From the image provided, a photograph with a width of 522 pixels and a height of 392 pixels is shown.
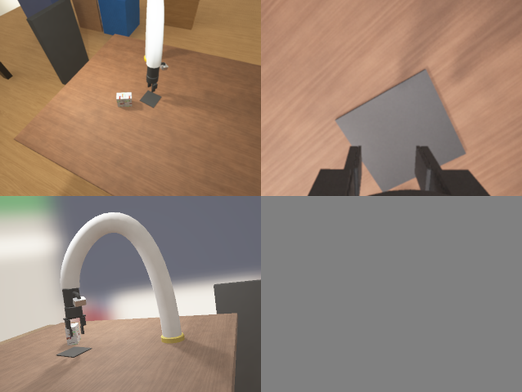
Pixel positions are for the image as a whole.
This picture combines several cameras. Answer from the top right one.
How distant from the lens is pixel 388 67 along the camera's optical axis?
0.19 metres

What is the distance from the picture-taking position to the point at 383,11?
0.18 meters

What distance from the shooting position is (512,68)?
0.661 ft

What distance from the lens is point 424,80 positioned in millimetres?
191

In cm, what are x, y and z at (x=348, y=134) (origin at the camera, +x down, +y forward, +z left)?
(3.8, 19.5, 4.4)

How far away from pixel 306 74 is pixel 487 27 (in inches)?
6.63

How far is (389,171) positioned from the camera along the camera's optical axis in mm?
209

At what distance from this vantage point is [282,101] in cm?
18.4

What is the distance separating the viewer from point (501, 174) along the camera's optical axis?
0.23 m

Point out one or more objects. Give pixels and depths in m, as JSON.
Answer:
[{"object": "tile", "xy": [401, 130], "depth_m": 0.200}]

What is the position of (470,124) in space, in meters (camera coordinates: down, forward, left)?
(0.028, 0.210, -0.079)

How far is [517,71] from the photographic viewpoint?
203mm
